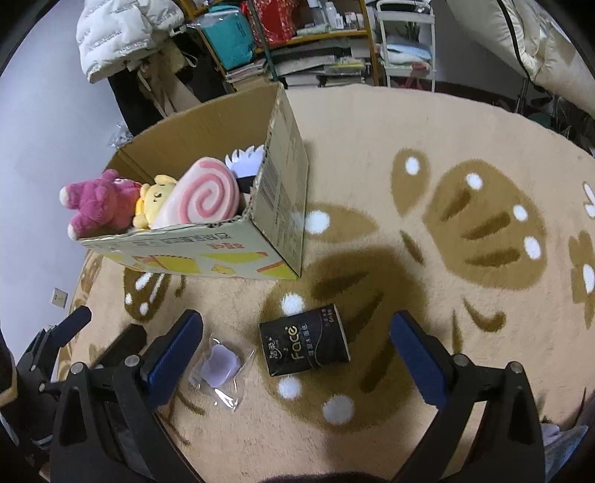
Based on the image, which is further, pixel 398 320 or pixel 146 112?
pixel 146 112

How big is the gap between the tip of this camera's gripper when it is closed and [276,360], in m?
0.07

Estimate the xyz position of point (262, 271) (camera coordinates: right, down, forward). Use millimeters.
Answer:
(-29, 21, 191)

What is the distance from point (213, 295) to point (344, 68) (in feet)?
3.35

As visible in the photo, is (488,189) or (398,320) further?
(488,189)

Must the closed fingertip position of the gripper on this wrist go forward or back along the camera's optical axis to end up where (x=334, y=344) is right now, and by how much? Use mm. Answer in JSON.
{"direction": "forward", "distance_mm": 28}

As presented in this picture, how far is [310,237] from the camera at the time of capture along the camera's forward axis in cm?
22.3

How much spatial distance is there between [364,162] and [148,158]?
28.2 cm

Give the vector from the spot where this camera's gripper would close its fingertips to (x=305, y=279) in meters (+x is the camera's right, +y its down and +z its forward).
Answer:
(0.007, -0.007, 0.078)

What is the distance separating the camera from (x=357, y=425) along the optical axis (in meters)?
0.14

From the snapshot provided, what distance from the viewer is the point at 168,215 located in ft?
0.47

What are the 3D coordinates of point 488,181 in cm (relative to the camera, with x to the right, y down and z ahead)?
(22.0, -7.5, 18.7)

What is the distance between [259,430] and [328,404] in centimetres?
7.1

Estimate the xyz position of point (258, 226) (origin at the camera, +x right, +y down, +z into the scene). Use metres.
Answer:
(-0.020, -0.011, 0.119)

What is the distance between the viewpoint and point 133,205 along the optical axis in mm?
223

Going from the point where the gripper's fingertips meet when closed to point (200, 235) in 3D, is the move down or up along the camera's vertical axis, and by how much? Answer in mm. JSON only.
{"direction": "up", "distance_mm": 43}

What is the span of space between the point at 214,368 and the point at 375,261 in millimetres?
174

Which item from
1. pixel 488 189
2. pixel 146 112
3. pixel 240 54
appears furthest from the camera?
pixel 146 112

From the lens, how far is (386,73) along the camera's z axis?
61.1 centimetres

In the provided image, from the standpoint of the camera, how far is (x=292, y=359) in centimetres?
16.2

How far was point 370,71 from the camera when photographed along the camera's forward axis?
2.464 feet

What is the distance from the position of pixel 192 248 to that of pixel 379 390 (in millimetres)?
180

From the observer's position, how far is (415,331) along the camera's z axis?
84 mm

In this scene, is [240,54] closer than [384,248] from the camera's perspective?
No

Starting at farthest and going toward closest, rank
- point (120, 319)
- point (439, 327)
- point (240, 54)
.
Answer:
point (240, 54), point (120, 319), point (439, 327)

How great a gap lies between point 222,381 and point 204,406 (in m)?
0.05

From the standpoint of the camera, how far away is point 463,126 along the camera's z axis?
23.3 centimetres
